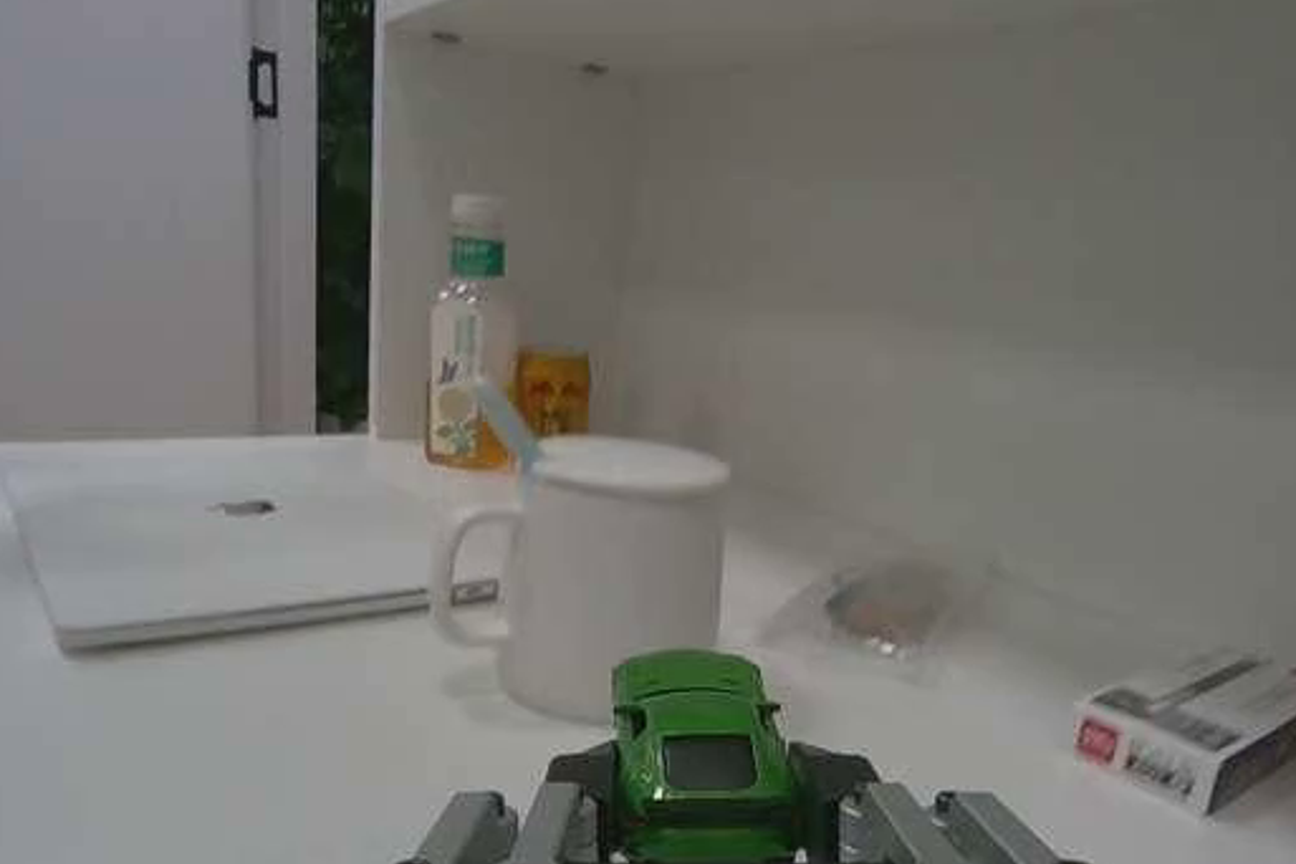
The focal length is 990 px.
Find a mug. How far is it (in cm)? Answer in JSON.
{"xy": [602, 569], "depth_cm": 36.5}
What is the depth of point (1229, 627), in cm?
51.3
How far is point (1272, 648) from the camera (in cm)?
49.5
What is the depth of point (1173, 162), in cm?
51.5
